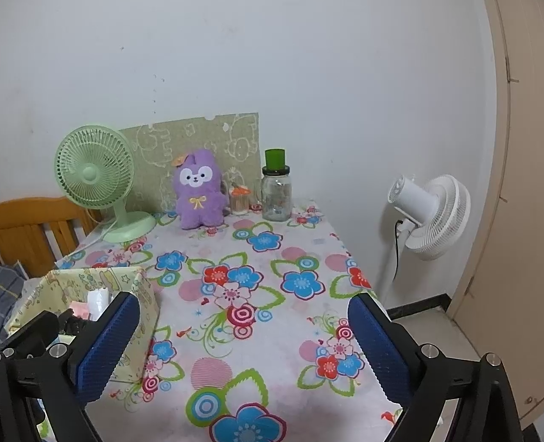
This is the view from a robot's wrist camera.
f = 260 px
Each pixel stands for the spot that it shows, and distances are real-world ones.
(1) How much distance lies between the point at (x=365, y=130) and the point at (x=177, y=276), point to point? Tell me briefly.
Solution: Approximately 27.7 inches.
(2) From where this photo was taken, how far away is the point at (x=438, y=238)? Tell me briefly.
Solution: About 25.5 inches.
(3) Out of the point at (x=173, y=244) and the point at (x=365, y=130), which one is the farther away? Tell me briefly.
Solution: The point at (x=365, y=130), it's more distant.
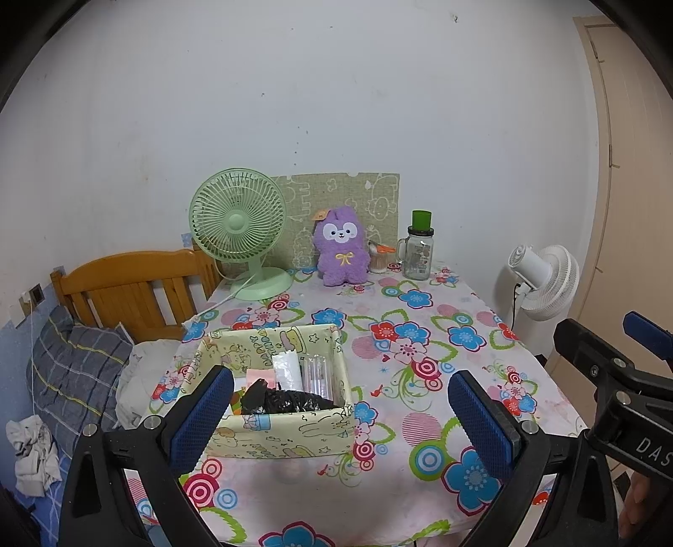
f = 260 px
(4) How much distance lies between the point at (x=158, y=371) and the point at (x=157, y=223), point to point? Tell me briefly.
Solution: Approximately 18.9 inches.
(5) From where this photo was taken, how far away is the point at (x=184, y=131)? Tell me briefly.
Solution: About 21.8 inches.
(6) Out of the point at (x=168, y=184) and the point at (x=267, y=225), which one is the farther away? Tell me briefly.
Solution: The point at (x=168, y=184), it's more distant.
